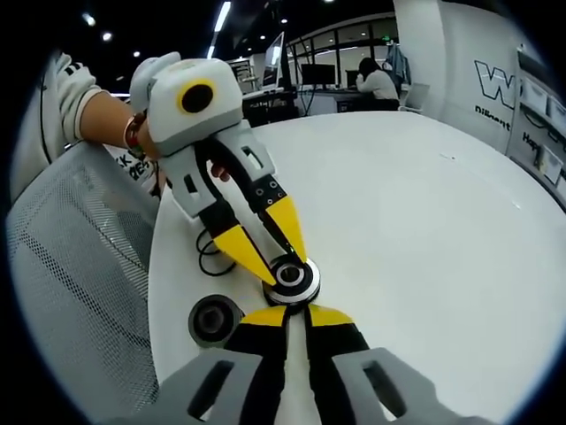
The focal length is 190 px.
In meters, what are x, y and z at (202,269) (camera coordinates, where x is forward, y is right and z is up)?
(0.160, -0.083, -0.049)

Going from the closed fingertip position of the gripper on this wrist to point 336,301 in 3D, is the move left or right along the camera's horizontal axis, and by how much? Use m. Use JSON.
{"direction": "right", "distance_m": 0.030}

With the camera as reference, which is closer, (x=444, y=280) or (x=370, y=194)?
(x=444, y=280)

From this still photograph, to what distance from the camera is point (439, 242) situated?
0.151 m

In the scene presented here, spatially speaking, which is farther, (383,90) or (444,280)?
(383,90)

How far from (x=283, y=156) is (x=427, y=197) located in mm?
257

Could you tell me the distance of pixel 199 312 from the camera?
0.357ft

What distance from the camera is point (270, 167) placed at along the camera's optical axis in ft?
0.459

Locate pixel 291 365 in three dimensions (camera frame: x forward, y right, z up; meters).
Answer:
(0.095, 0.001, -0.096)

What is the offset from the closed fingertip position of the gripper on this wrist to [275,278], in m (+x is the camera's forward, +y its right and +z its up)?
(0.001, -0.015, 0.019)

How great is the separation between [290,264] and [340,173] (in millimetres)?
185

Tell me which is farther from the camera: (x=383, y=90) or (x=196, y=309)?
(x=383, y=90)

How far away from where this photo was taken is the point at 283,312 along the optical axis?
93 mm

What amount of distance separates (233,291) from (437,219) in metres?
0.234

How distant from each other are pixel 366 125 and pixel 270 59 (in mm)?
577

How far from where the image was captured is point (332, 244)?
17.0 centimetres

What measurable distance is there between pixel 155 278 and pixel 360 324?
200mm

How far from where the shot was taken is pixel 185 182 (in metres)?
0.118

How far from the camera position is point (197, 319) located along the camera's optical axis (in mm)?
105

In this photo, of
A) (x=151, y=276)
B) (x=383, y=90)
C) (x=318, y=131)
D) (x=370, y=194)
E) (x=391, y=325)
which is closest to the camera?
(x=391, y=325)

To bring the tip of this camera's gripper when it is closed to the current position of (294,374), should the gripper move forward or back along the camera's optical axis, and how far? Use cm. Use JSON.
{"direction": "back", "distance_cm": 3.6}

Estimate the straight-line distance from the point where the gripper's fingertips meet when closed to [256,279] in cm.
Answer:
4.3

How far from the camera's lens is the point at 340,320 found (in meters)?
0.084

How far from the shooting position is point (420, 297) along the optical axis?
115 mm

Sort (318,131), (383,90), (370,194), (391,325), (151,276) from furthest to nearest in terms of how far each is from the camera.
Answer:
(383,90), (318,131), (370,194), (151,276), (391,325)

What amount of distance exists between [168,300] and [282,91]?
72.6 cm

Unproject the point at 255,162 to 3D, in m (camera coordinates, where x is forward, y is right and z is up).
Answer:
(0.138, -0.027, 0.043)
